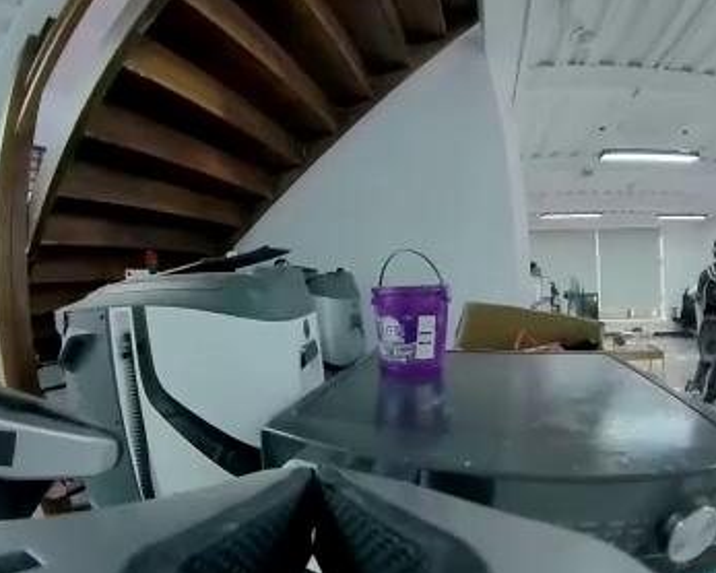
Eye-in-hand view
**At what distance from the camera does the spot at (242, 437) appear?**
The camera is separated from the spot at (242, 437) by 0.55 meters.

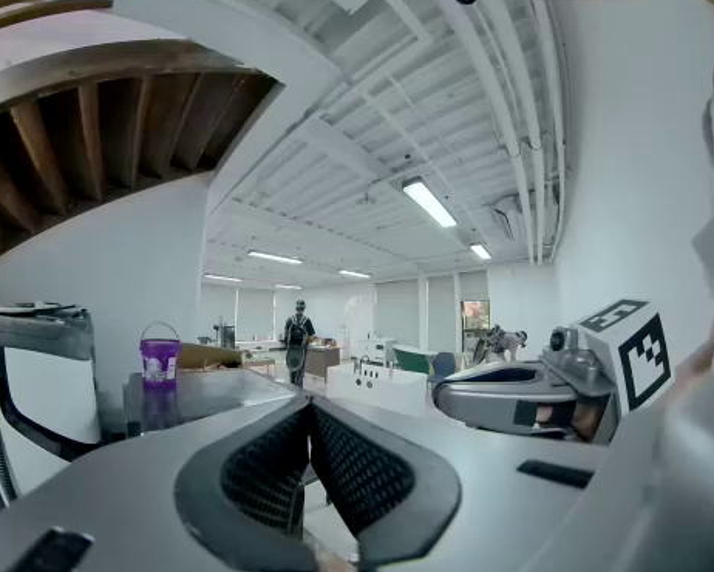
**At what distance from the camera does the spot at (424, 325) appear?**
The camera is separated from the spot at (424, 325) by 5.82 meters.

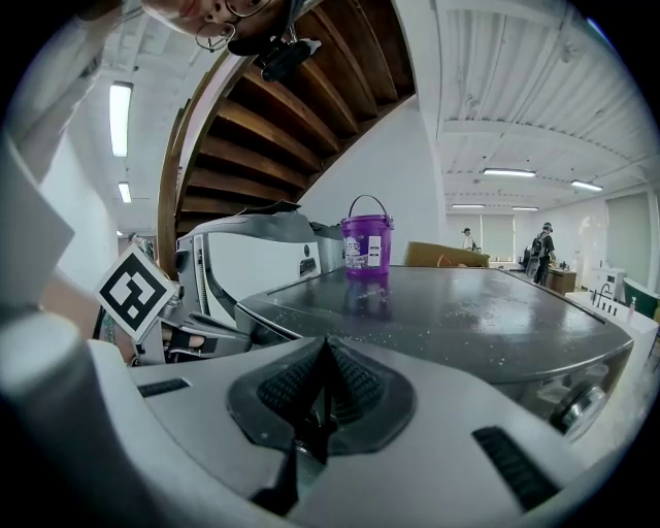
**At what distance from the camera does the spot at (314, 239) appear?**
The camera is separated from the spot at (314, 239) by 0.77 meters.

